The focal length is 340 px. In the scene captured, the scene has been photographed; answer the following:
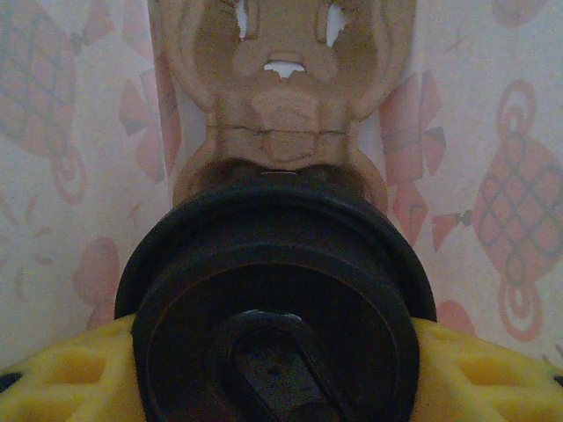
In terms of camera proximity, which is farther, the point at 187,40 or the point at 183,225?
the point at 187,40

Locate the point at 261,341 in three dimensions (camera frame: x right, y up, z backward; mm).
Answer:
(-5, -30, -78)

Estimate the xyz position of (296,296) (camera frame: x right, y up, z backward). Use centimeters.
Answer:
(0.3, -1.9, -7.5)

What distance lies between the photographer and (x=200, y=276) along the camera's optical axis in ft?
0.227

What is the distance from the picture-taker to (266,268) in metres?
0.072

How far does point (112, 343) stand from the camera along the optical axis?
0.234 ft

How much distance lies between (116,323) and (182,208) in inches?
1.20

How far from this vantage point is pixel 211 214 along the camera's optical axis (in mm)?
81

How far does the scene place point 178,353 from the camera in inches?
2.95

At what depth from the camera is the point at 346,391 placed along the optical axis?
79mm

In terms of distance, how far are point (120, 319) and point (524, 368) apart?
0.283 ft

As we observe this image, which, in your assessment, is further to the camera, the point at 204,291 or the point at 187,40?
the point at 187,40

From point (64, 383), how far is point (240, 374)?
3.5cm

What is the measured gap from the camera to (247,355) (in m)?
0.078

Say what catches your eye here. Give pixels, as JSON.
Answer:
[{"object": "brown cardboard cup carrier", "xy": [286, 98]}]

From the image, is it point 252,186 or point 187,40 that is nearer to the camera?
point 252,186

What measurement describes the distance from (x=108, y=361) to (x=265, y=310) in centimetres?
3.3

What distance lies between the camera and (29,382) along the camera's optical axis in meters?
0.061
